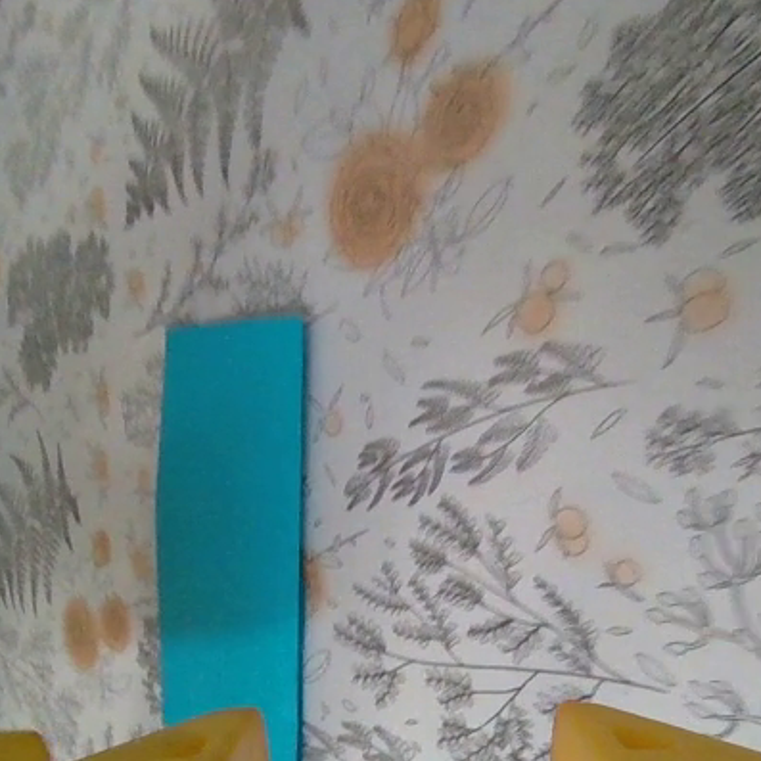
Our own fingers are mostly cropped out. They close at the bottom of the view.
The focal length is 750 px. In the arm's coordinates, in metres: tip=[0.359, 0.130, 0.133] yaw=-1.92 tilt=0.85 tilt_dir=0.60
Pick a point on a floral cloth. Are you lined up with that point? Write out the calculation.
Floral cloth: at (645, 275)
Where the gripper would land if lowered vertically: (738, 605)
Gap right in the picture ≈ -0.021 m
Gap up in the picture ≈ 0.083 m
Picture right, in the arm's axes = (cos(yaw), sin(yaw)) = (cos(-1.92), sin(-1.92)) = (-0.342, -0.940)
Picture up, in the arm's axes = (-sin(yaw), cos(yaw)) = (0.940, -0.342)
Move = gap right × picture right + gap up × picture up = -0.021 × (-0.342, -0.940) + 0.083 × (0.940, -0.342) = (0.085, -0.009) m
New position = tip + move = (0.359, 0.130) + (0.085, -0.009) = (0.444, 0.121) m
Distance to move = √(0.085² + (-0.009)²) = 0.085 m
Lined up (within 0.02 m)? 0.085 ≥ 0.02, so no
